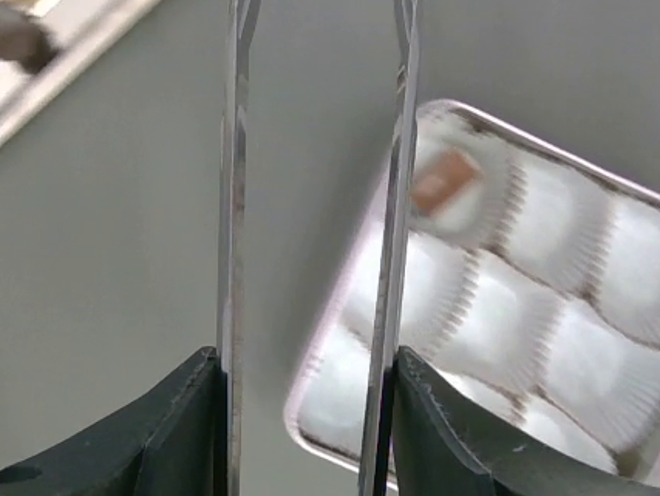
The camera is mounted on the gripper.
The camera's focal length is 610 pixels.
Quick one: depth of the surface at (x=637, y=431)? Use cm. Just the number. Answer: 32
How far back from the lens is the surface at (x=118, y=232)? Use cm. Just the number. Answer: 34
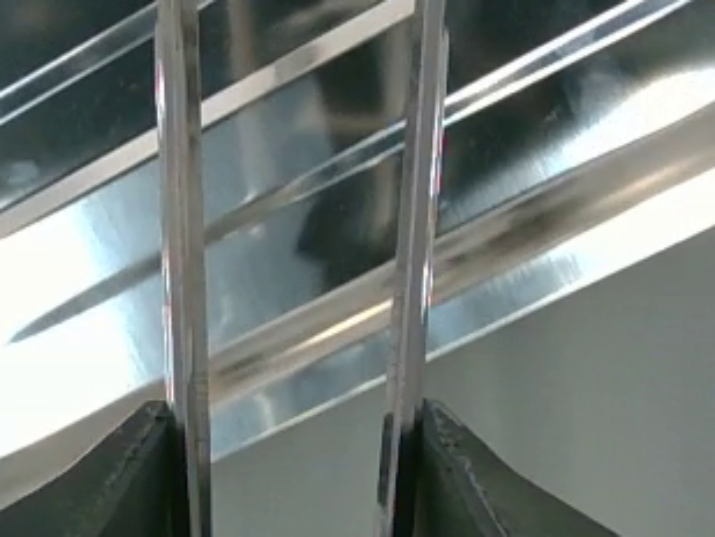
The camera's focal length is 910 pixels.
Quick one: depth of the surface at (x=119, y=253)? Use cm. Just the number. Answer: 19
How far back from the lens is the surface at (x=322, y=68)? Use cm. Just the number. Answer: 19
